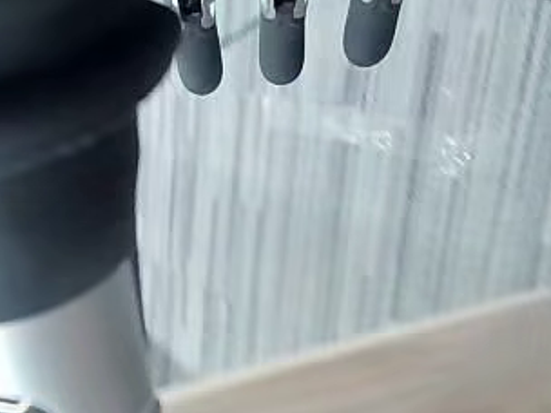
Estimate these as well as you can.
(1) Do you think the spot at pixel [423, 218] or the spot at pixel [77, 303] is closer to the camera?
Solution: the spot at pixel [77, 303]
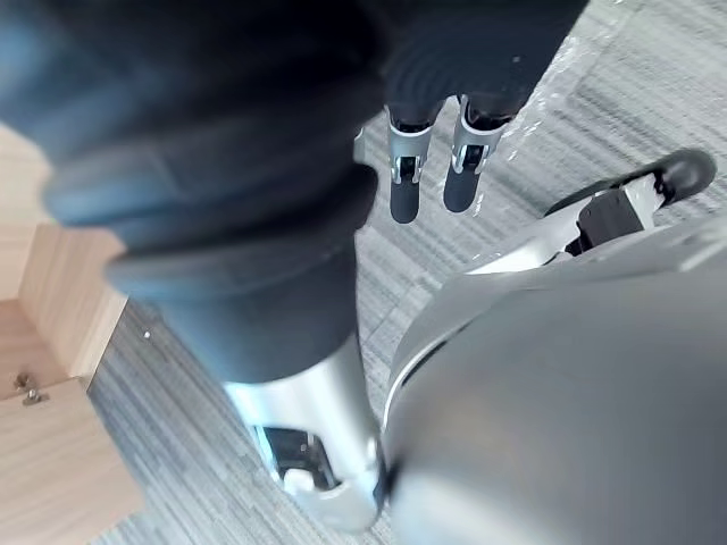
(2) Do you think the spot at pixel [99, 403] or the spot at pixel [492, 492] is closer to the camera?
Solution: the spot at pixel [492, 492]
